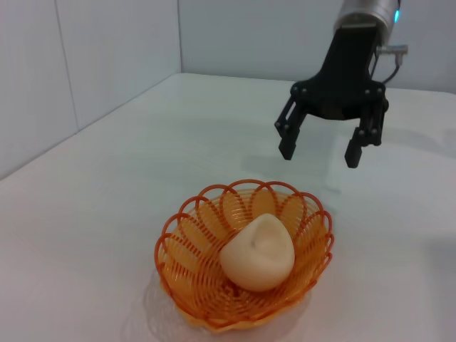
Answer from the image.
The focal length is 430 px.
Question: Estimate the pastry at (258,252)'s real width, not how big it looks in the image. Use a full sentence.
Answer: The width across the pastry at (258,252) works out to 62 mm.

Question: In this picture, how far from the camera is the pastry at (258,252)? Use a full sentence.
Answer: The range from the camera to the pastry at (258,252) is 344 mm.

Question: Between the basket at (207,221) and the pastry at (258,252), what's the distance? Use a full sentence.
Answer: Measured point to point, the basket at (207,221) and the pastry at (258,252) are 75 mm apart.

